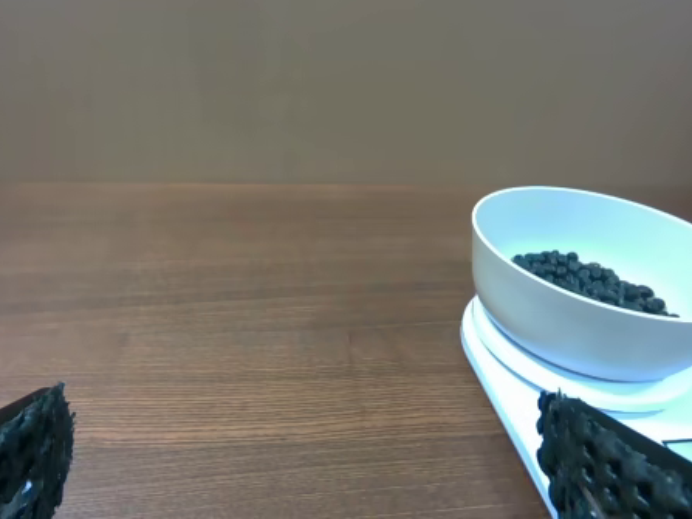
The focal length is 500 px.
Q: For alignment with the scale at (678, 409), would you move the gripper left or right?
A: Right
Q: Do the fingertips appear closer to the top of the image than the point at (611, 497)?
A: Yes
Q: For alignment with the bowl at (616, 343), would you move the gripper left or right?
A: Right
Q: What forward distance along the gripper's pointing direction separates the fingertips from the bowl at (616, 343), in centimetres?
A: About 14.4 cm
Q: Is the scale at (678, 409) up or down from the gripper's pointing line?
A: Down
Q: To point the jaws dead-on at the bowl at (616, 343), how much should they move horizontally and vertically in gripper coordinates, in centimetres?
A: Right 16.0 cm; down 9.3 cm
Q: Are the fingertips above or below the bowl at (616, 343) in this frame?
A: Below
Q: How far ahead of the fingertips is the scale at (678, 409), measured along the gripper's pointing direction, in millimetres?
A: About 158 mm
